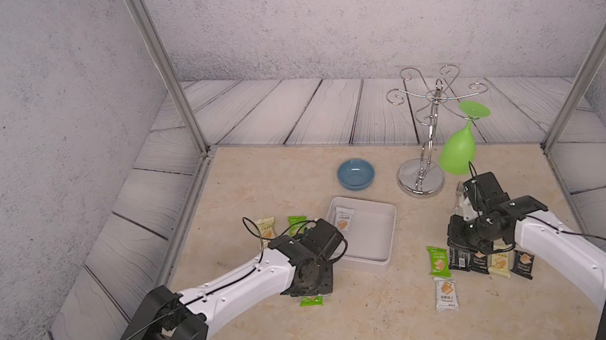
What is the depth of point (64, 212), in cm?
67.7
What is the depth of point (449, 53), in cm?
102.1
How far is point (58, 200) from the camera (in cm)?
66.4
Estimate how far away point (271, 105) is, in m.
1.152
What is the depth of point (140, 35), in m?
0.937
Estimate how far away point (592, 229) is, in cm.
107.2
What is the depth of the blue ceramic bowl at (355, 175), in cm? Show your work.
Opposite edges: (336, 175), (374, 175)
Actual size ≈ 11.9 cm
Size in the image = 374 - 336 = 38 px
Focal length ≈ 370 px
Depth = focal length · actual size / size in the image = 370 · 11.9 / 38 = 115.9 cm
